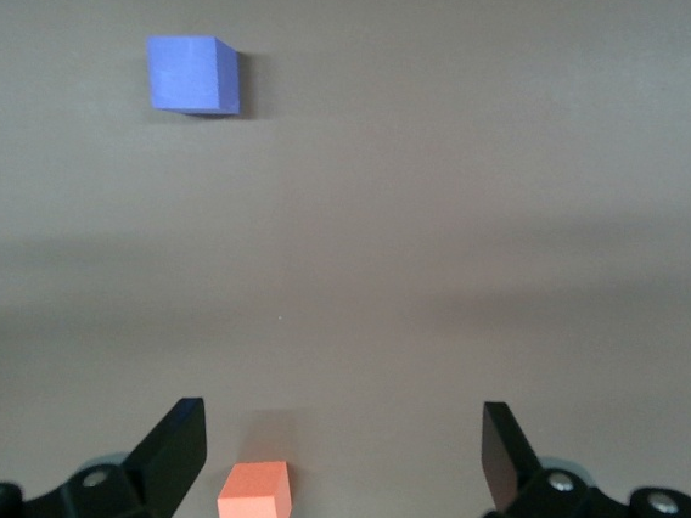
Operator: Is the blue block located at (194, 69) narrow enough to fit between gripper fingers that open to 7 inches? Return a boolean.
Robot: true
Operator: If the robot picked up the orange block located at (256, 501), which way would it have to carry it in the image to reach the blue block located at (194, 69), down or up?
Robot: up
